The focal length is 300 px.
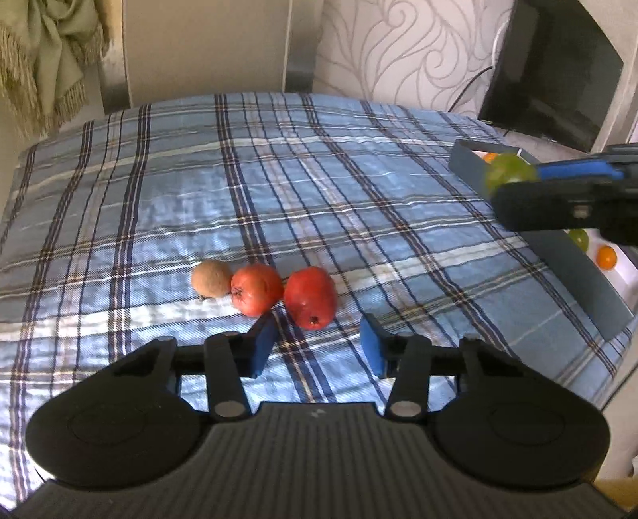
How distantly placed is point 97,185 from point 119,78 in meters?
0.265

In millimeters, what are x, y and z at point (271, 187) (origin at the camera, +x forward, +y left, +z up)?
(272, 44, 59)

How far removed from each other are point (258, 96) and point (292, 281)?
321 millimetres

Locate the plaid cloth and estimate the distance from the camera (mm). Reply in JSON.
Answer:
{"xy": [359, 208], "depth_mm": 265}

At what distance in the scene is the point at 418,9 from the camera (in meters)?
0.459

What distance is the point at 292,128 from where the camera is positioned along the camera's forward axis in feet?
1.207

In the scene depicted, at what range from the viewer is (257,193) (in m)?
0.262

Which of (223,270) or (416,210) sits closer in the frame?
(223,270)

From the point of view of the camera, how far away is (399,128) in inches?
17.11

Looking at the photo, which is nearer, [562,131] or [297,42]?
[297,42]

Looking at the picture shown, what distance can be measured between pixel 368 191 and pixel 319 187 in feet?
0.157

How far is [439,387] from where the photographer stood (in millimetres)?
148

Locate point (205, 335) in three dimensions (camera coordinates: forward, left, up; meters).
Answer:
(0.162, 0.066, -0.050)

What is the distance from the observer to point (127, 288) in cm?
17.4

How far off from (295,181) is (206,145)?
0.124m

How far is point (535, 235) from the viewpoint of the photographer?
249mm

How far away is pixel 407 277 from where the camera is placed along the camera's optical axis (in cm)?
21.3

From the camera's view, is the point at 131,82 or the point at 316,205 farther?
the point at 131,82
